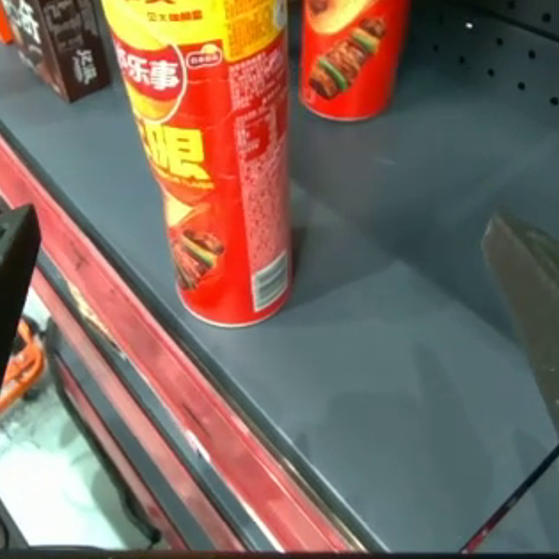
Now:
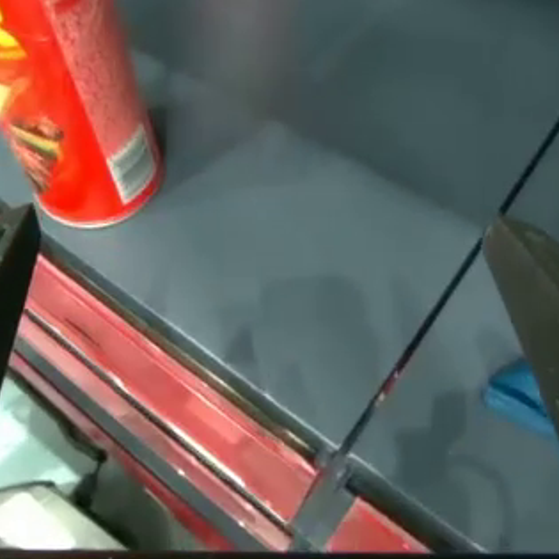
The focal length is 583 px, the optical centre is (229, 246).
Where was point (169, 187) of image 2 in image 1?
[296, 302]
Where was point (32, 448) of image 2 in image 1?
[91, 515]
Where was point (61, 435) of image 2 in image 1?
[120, 506]
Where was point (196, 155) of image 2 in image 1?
[325, 278]
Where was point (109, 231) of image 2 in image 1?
[237, 332]
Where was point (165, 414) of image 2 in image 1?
[260, 514]
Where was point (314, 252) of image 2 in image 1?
[425, 391]
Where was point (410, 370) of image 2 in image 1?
[507, 527]
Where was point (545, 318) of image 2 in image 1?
on the gripper
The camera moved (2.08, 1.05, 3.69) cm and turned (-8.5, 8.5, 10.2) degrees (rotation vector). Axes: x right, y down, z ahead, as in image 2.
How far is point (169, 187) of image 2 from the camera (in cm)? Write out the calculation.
Same point in image 1: (296, 302)
Lens distortion: small
Without the rotation = (296, 302) rotated by (8.5, -8.5, -10.2) degrees = (211, 211)
Shift in x = 211 - 169 = 42 px
Pixels from centre = 211 - 229 = -18 px
Depth = (focal length * move right - pixels from centre * move ahead) / shift = (583 * 2.08 - (-18) * 3.69) / 42 = (1212.64 - (-66.42)) / 42 = 1279.06 / 42 = 30.5 cm
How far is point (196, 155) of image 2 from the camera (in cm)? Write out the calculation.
Same point in image 1: (325, 278)
Lens distortion: small
Without the rotation = (325, 278) rotated by (8.5, -8.5, -10.2) degrees = (235, 182)
Shift in x = 235 - 196 = 39 px
Pixels from centre = 235 - 229 = 6 px
Depth = (focal length * move right - pixels from centre * move ahead) / shift = (583 * 2.08 - 6 * 3.69) / 39 = (1212.64 - 22.14) / 39 = 1190.5 / 39 = 30.5 cm
